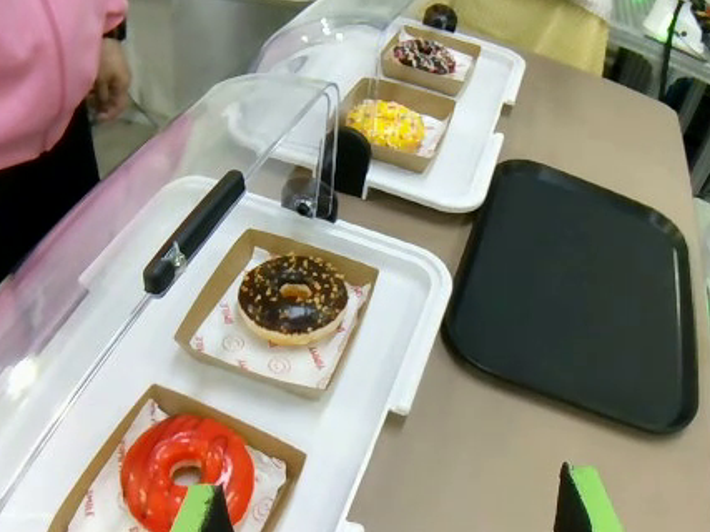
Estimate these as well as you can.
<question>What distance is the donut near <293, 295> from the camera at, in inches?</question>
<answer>That's 20.2 inches.</answer>
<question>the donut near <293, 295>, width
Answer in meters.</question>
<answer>Somewhere near 0.092 meters.</answer>
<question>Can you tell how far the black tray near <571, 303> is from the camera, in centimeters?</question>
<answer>Roughly 59.2 centimeters.</answer>
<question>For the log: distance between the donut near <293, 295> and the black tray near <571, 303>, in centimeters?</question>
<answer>It's about 28.7 centimeters.</answer>
